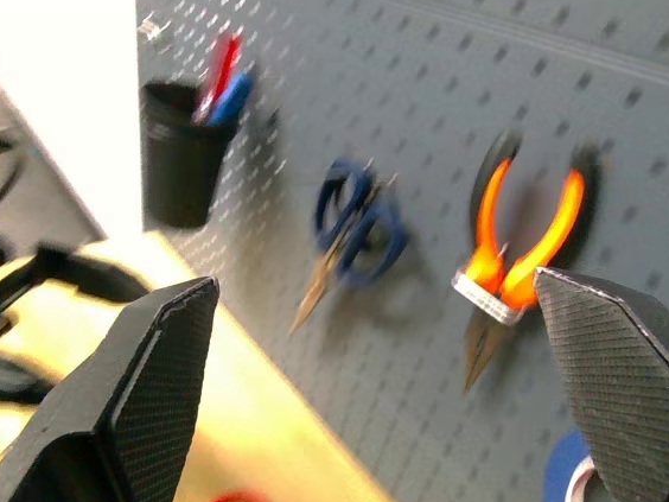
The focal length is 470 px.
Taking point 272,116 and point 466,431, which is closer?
point 466,431

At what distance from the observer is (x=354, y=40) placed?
333mm

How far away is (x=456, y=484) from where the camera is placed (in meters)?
0.365

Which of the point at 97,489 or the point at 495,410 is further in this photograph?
the point at 495,410

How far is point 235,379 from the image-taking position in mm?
517

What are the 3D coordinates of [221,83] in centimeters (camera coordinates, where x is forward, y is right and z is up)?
(40.3, -9.7, 14.4)

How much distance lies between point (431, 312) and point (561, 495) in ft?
0.448

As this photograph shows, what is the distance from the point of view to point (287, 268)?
46.5cm

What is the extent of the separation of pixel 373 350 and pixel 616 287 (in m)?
0.327

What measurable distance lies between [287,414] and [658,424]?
0.461 meters

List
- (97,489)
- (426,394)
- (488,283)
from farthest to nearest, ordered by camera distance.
1. (426,394)
2. (488,283)
3. (97,489)

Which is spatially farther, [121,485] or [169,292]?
[169,292]

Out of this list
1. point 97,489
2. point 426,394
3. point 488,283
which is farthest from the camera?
point 426,394

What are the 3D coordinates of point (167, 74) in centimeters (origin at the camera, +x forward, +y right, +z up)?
(55.8, -19.8, 21.1)

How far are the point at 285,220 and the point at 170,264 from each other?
28.8 centimetres

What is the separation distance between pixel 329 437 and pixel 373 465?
0.057m

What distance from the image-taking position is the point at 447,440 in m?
0.359

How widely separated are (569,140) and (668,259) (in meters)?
0.075

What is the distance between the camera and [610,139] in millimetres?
227

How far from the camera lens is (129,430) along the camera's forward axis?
0.063 m

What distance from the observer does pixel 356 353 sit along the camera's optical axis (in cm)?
41.7

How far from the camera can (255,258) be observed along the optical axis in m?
0.510

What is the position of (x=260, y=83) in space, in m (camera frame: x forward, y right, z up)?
(0.426, -0.067, 0.152)
